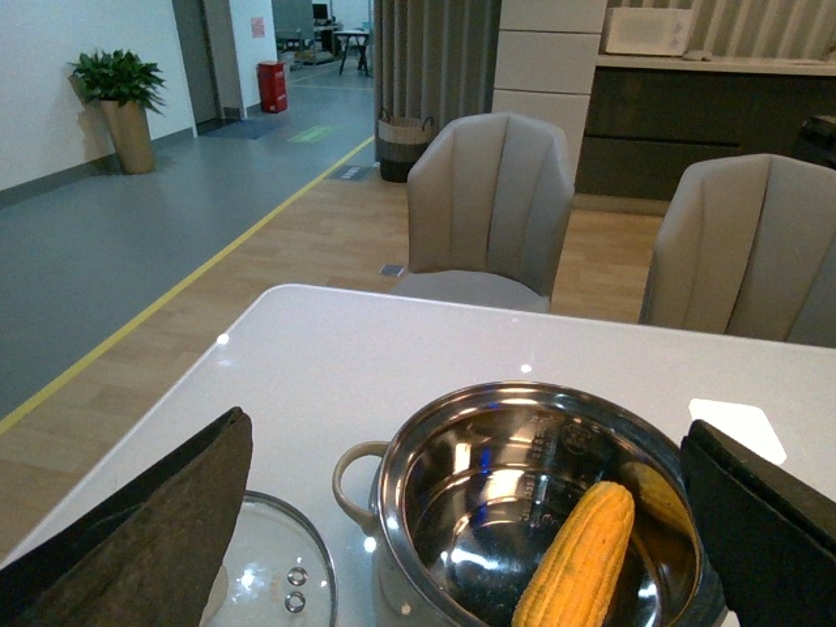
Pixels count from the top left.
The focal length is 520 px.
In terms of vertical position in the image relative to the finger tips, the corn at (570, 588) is further down.
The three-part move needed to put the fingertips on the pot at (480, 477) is 46 mm to the right, 275 mm down and 248 mm forward.
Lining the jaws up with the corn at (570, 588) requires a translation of 82 mm to the right and 223 mm down.
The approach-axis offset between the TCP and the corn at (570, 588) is 110 mm.
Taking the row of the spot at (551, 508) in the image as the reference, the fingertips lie above it.
